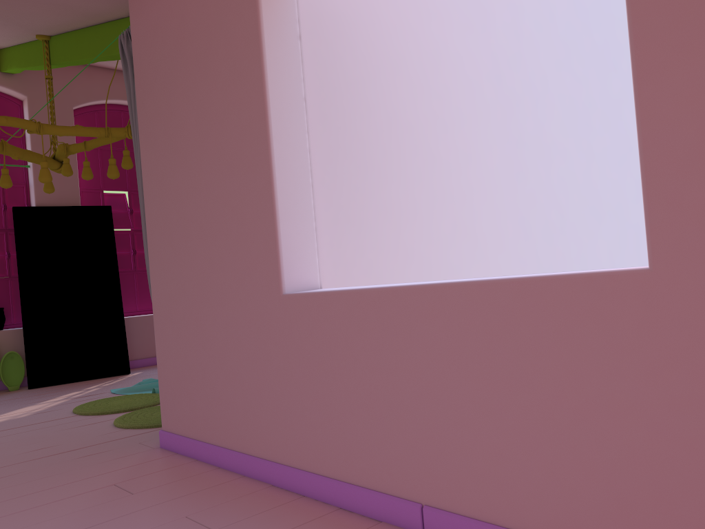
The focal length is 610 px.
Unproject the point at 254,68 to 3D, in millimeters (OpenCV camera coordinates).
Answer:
(-470, -973, 2928)

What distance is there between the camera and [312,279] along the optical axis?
2.99 meters

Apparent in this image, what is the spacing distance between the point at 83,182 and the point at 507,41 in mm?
6129

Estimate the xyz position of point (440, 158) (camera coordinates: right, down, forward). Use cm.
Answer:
(56, -71, 384)

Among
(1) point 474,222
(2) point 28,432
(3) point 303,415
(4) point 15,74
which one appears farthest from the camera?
(4) point 15,74

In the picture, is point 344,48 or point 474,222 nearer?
point 344,48

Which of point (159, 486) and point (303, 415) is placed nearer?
point (303, 415)

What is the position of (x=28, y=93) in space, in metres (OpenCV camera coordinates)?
(-4.07, -2.24, 7.67)

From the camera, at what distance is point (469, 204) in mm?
4019

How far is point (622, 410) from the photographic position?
5.59 feet

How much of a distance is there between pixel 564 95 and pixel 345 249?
2.80 m

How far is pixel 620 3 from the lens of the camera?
5853 millimetres

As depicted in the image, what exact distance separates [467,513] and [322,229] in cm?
157

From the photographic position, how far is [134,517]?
106 inches

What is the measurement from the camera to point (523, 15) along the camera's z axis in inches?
182

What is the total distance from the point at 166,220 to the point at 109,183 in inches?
213

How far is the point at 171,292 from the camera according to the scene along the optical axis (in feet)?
12.1

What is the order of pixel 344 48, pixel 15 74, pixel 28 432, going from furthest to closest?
pixel 15 74, pixel 28 432, pixel 344 48

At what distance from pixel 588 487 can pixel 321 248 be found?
1763mm

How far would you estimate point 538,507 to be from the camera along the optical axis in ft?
6.29

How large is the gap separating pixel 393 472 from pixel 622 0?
547 cm

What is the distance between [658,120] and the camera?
1.59 metres

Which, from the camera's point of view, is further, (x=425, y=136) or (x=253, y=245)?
(x=425, y=136)
